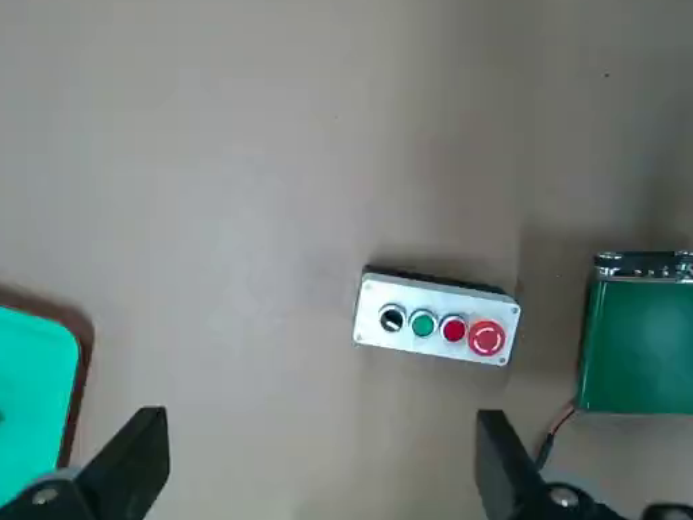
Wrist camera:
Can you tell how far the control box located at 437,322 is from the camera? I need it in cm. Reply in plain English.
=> The range from the camera to the control box located at 437,322 is 55.7 centimeters.
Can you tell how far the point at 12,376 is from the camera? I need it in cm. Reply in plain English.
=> The range from the camera to the point at 12,376 is 63.9 centimeters.
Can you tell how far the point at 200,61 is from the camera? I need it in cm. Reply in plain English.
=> The range from the camera to the point at 200,61 is 56.2 centimeters.
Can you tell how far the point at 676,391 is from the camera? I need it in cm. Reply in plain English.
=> The range from the camera to the point at 676,391 is 57.2 centimeters.
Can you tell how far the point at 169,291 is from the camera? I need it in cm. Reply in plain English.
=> The range from the camera to the point at 169,291 is 62.3 centimeters.
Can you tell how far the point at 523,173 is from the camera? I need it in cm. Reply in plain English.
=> The range from the camera to the point at 523,173 is 58.5 centimeters.
